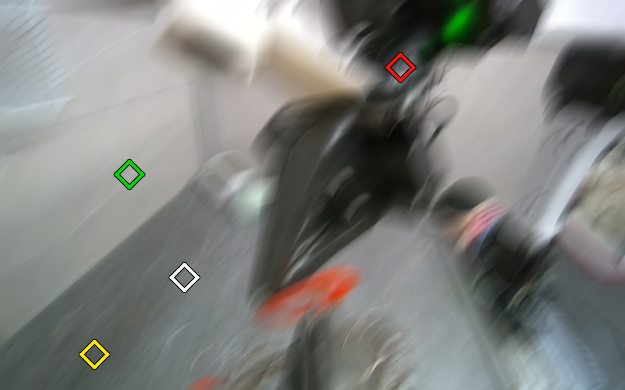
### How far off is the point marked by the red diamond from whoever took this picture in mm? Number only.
148

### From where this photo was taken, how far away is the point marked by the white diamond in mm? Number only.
458

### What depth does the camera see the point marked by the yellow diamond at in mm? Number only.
351

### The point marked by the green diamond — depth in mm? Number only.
530

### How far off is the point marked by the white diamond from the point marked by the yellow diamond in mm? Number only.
140

